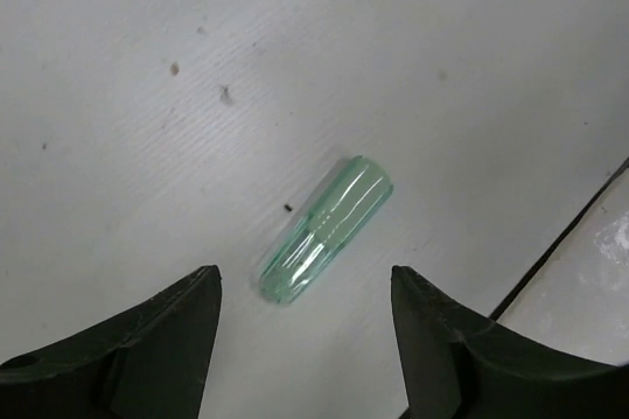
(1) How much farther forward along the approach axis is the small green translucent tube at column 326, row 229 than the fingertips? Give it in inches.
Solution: Looks like 2.3 in.
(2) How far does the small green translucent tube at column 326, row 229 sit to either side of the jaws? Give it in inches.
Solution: Roughly 0.3 in to the right.
